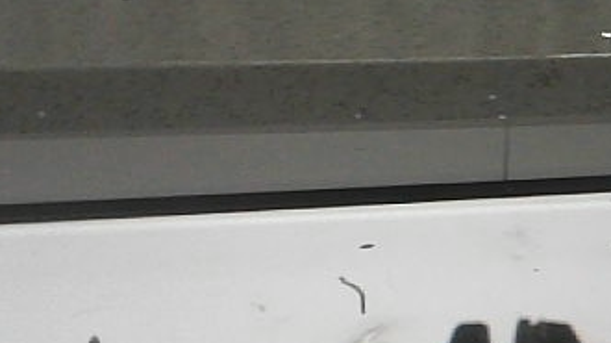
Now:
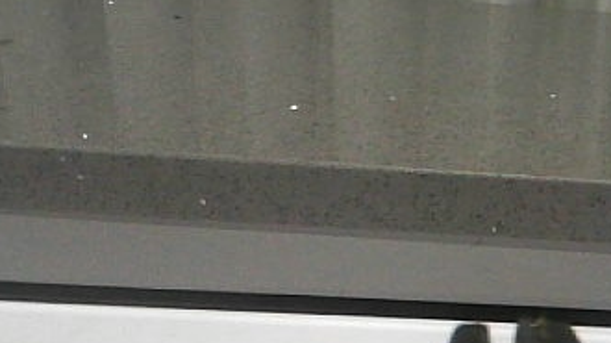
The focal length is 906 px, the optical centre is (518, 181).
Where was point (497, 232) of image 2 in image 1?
[362, 119]
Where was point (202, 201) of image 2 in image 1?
[40, 113]
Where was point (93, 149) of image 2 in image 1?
out of view
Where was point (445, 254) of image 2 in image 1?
[311, 145]
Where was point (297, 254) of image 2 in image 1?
[153, 159]
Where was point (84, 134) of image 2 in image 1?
out of view
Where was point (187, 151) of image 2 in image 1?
[12, 61]
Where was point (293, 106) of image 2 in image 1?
out of view
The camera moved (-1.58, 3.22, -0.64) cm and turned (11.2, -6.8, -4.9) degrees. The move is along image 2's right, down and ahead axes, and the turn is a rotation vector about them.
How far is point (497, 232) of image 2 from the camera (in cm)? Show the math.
In image 1: (362, 119)
Lens distortion: small
With the camera's turn undone = (362, 119) rotated by (-11.2, 6.8, 4.9) degrees = (469, 288)
Disparity in y = 288 − 232 = 56 px
Pixels from centre = 288 − 181 = 107 px
Depth = (focal length × move down − pixels from centre × move ahead) / disparity = (906 × 3.22 − 107 × (-0.64)) / 56 = (2917.32 − (-68.48)) / 56 = 2985.8 / 56 = 53.3 cm
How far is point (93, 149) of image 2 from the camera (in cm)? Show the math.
In image 1: out of view, so can't triangulate
Depth ≈ 51.5 cm
